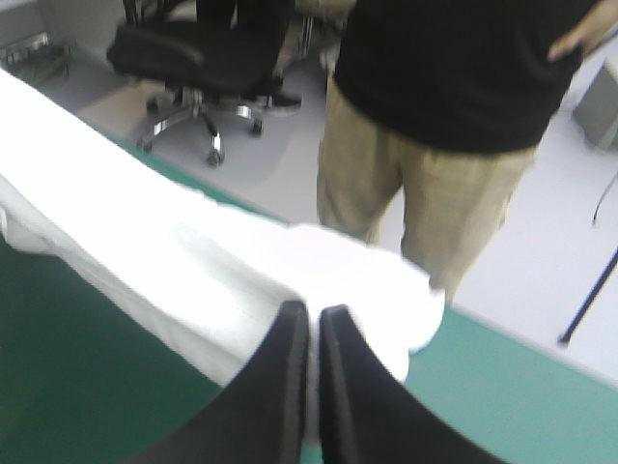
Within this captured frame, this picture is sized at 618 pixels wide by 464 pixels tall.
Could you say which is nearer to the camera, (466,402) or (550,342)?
(466,402)

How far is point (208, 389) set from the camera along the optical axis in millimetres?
441

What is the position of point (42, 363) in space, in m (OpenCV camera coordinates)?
(-0.244, 0.142, 0.444)

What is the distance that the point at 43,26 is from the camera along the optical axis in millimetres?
2355

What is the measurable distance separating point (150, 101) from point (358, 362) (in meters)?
2.200

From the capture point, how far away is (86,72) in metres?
2.306

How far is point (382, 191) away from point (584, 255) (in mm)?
1222

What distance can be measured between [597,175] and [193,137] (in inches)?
67.49

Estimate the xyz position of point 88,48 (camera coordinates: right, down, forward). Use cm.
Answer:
(-107.6, -78.7, 235.7)

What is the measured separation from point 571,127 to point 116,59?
6.691 feet

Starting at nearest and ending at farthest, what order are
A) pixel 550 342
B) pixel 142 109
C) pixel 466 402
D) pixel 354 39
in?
1. pixel 466 402
2. pixel 354 39
3. pixel 550 342
4. pixel 142 109

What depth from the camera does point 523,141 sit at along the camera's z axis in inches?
24.65

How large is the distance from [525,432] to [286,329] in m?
0.437

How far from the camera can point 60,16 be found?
2.293 m

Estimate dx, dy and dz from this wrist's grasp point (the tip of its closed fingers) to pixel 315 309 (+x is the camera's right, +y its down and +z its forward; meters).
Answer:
(0.000, -0.009, -0.011)

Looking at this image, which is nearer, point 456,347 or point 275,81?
point 456,347

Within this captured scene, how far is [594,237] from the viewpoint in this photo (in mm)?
1762

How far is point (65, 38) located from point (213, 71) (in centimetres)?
131.2

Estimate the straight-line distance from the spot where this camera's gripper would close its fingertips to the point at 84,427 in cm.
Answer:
37.6

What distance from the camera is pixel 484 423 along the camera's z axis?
17.50 inches

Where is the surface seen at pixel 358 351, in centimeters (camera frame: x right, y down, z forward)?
(1.0, 2.7, 9.2)

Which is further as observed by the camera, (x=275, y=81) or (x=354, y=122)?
(x=275, y=81)

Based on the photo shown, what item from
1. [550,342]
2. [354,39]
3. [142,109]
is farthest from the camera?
[142,109]

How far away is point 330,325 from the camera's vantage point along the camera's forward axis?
102mm

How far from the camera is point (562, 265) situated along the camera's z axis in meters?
1.646

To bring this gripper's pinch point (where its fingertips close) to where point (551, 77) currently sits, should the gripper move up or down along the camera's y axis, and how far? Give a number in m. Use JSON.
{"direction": "up", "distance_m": 0.182}

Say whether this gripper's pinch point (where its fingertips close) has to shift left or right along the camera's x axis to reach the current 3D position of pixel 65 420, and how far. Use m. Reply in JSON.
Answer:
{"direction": "left", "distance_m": 0.208}
